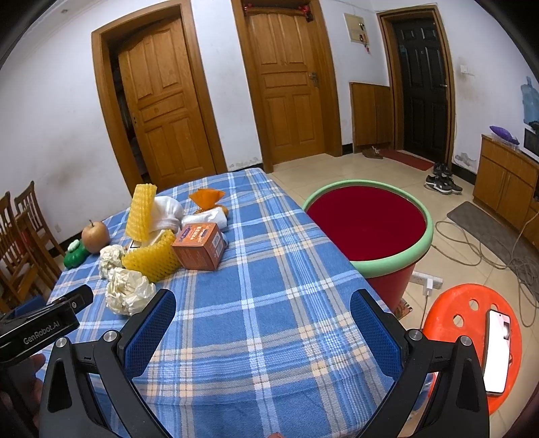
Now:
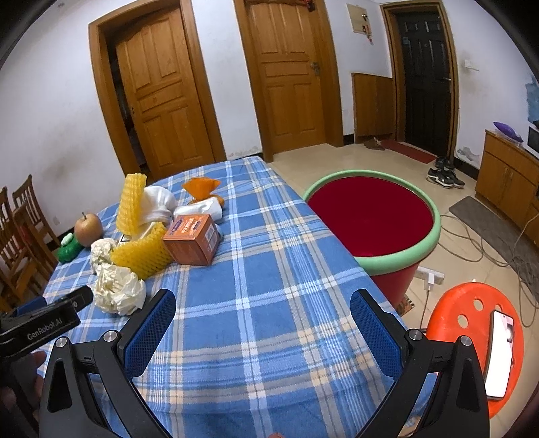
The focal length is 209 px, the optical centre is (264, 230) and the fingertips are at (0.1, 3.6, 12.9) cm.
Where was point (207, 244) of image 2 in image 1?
[214, 251]
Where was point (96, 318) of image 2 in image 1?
[105, 320]
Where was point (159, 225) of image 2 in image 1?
[169, 233]
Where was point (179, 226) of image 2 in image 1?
[188, 234]
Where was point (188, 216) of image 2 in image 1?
[195, 225]
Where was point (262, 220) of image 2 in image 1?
[265, 228]
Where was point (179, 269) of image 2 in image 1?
[187, 274]
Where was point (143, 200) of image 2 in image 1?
[153, 209]
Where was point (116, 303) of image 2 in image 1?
[127, 304]
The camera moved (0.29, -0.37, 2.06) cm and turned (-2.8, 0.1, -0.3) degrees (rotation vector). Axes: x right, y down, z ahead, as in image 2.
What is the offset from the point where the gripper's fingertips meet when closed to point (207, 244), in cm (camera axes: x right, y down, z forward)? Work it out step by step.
Same point in image 1: (214, 251)
Lens distortion: small
Without the rotation = (214, 251) rotated by (2.8, -0.1, 0.3) degrees = (214, 240)
Parallax in x = 214 − 207 = 7 px, too small to triangulate
Depth by eye ≈ 23.0 cm
Right of the camera ≈ -6.5 cm
Down from the camera ≈ 1.6 cm
Offset = (right, down, depth) − fingertips = (-6.5, 1.6, 23.0) − (0.1, 3.6, 12.9) = (-6.6, -2.0, 10.1) cm
Is that point where the fingertips would close? no
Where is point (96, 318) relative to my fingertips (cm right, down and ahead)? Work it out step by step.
Same point in image 1: (105, 320)
Lens distortion: too large to triangulate
Depth by eye ≈ 18.3 cm
Right of the camera ≈ -21.6 cm
Down from the camera ≈ 11.2 cm
Offset = (right, down, depth) − fingertips = (-21.6, 11.2, 18.3) − (0.1, 3.6, 12.9) = (-21.7, 7.6, 5.4) cm
Is that point where the fingertips would close? no
